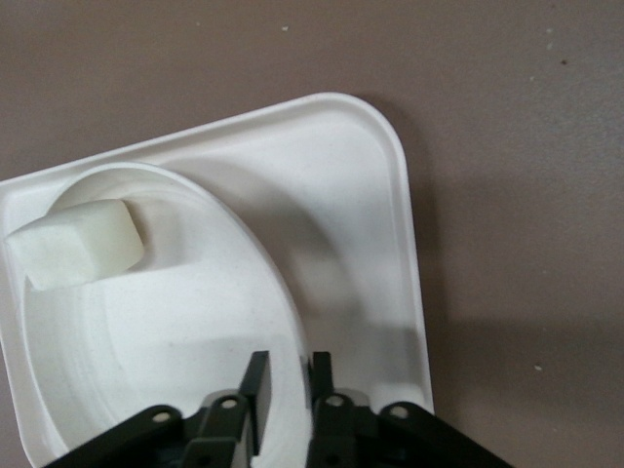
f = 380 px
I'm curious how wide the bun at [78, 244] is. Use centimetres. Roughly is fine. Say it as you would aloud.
four centimetres
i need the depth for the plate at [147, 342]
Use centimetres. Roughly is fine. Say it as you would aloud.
twenty-two centimetres
